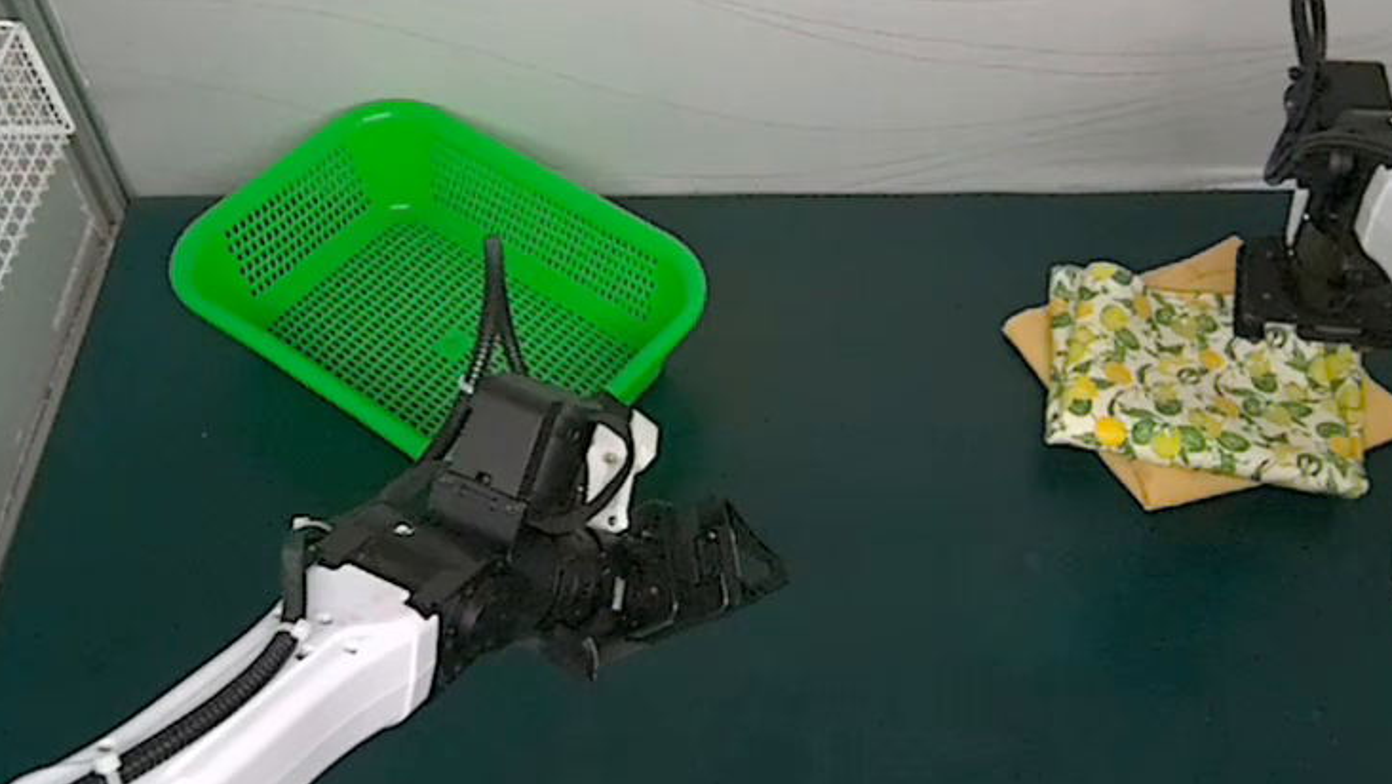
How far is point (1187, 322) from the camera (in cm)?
111.2
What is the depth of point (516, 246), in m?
1.178
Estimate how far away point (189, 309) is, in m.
1.042
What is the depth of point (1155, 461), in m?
1.027
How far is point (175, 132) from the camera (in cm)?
120.5
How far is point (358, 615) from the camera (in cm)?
57.7
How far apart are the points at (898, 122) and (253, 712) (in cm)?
84.2
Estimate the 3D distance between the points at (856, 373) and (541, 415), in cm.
48.7
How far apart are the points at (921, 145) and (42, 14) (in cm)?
74.5
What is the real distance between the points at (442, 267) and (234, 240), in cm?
16.8
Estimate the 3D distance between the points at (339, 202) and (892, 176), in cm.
48.5
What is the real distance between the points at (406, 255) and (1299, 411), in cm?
73.5
